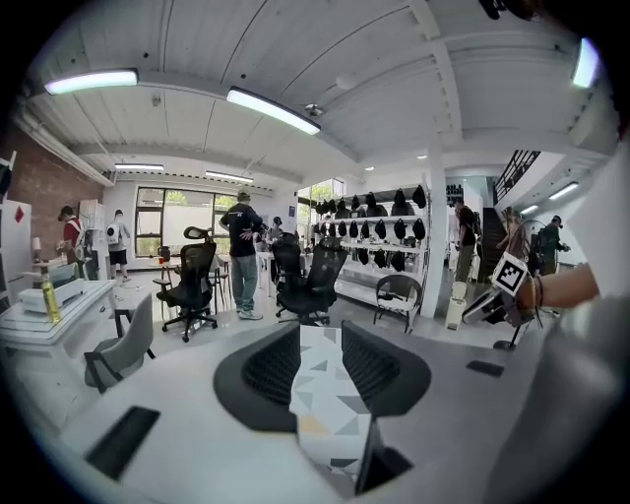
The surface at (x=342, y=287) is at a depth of 269.3 centimeters.
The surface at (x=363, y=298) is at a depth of 220.7 centimeters.
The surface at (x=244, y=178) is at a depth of 320.0 centimeters.
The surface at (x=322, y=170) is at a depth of 349.3 centimeters.
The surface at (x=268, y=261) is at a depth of 250.7 centimeters.
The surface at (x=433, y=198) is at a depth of 181.3 centimeters.
